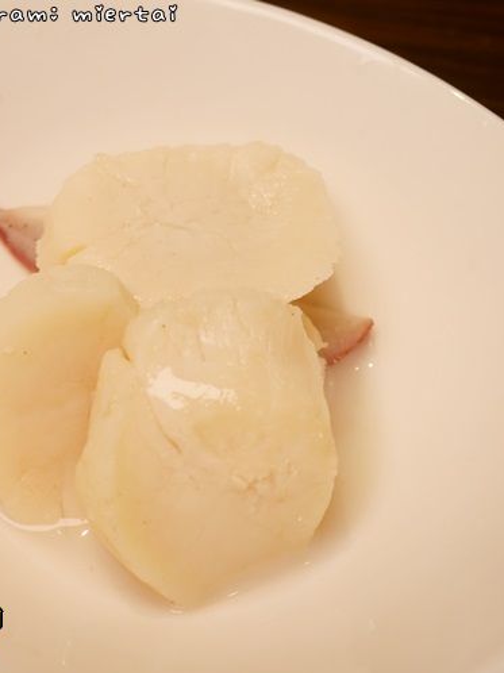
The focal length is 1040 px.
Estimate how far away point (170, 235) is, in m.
0.19
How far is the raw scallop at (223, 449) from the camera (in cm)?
17.6
